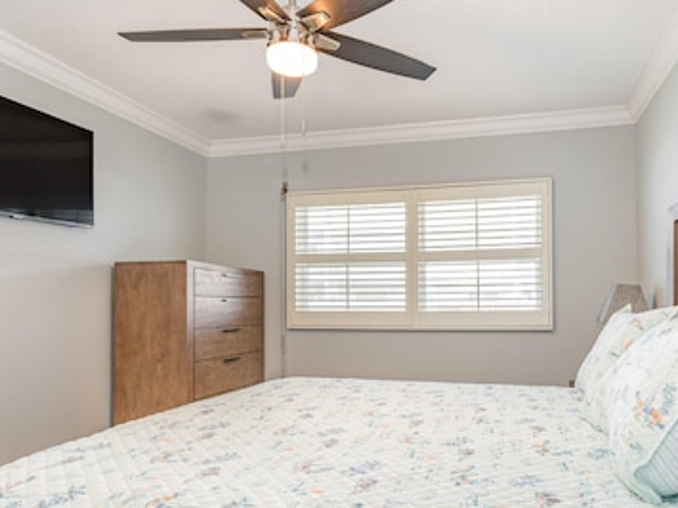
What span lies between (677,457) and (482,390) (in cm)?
148

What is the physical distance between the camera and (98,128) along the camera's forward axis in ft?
12.0

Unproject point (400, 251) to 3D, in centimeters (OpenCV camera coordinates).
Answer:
(47, -1, 418)

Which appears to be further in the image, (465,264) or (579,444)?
(465,264)

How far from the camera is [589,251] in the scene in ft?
12.2

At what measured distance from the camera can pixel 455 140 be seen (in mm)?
4076

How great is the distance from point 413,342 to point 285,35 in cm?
264

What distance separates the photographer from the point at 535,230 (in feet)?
12.6

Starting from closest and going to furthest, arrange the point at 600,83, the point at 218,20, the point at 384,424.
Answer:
the point at 384,424 → the point at 218,20 → the point at 600,83

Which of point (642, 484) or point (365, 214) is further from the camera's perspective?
point (365, 214)

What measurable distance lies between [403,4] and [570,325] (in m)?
2.38

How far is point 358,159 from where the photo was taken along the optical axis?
4333 mm

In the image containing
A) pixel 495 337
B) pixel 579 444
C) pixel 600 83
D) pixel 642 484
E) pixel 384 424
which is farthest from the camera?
pixel 495 337

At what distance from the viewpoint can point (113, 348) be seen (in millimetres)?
3639

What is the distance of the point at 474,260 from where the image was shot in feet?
13.0

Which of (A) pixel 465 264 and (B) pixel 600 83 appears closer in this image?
(B) pixel 600 83

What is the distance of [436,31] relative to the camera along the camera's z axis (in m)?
2.69

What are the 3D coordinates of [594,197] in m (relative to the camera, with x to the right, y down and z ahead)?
(1.76, -0.38, 3.72)

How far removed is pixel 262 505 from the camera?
3.79ft

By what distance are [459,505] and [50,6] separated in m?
2.67

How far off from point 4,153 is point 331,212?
214 cm

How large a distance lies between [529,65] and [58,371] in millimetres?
3083

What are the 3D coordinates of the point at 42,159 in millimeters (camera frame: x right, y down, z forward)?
(-1526, -480, 3149)
